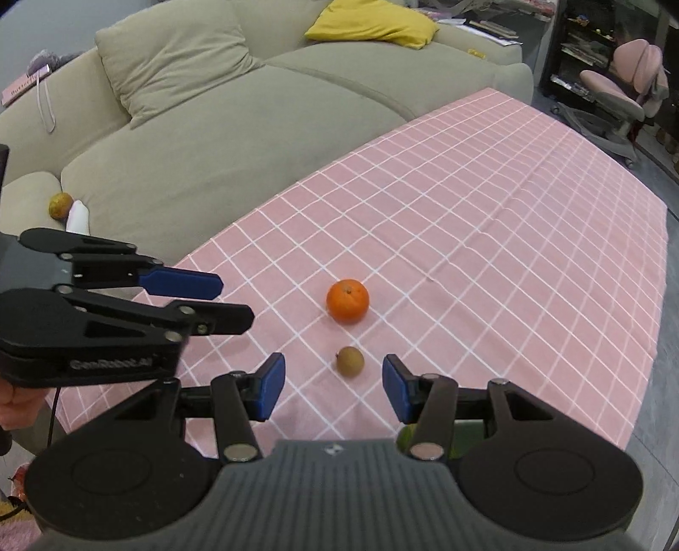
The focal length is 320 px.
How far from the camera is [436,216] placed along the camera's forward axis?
1.354 ft

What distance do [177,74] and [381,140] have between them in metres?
0.595

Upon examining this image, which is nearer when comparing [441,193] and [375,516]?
[375,516]

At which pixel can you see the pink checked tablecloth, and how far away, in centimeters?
(488, 220), 40.8 centimeters

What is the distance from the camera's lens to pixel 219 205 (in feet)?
1.476

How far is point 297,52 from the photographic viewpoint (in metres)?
0.846

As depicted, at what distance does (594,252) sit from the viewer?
37.3 cm

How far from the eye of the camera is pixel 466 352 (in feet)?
1.009

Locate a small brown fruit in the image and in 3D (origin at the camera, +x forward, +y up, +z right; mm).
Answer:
[350,361], at (287, -69, 13)

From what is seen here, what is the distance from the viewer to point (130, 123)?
63.1cm

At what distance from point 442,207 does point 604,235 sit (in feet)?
1.019

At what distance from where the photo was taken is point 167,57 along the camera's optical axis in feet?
1.953

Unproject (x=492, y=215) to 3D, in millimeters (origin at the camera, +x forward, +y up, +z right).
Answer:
(414, 104, 226)

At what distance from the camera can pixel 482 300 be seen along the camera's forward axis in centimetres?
34.0

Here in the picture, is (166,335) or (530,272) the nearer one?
(166,335)

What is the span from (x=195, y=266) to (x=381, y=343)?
25.1 centimetres

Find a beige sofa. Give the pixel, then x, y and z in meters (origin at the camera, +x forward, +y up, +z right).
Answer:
(237, 101), at (0.627, 0.434, -0.232)

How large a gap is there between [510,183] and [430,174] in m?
0.142

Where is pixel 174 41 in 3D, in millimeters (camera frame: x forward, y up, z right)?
(593, 681, -451)

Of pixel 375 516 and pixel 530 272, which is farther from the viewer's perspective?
pixel 530 272
